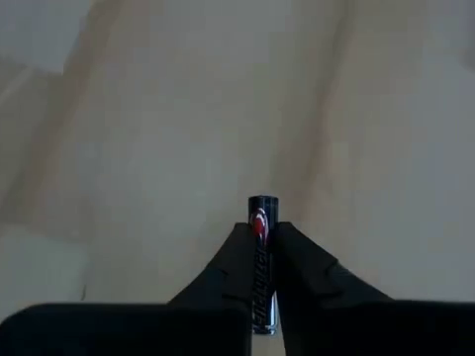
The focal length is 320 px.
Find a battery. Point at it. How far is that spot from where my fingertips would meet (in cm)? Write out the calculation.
Where the fingertips would meet: pixel (255, 235), depth ≈ 10.9 cm
Battery: pixel (262, 203), depth ≈ 9.9 cm
Forward = object depth - fingertip depth = 9.9 - 10.9 = -1.0 cm
Right of the fingertips ≈ 0.1 cm
Down from the fingertips ≈ -1.2 cm
Straight-line distance = √(forward² + right² + down²) = √((-1.0)² + 0.1² + (-1.2)²) = 1.6 cm
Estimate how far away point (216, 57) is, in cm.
16.8
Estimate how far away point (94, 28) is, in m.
0.17
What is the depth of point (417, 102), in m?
0.17
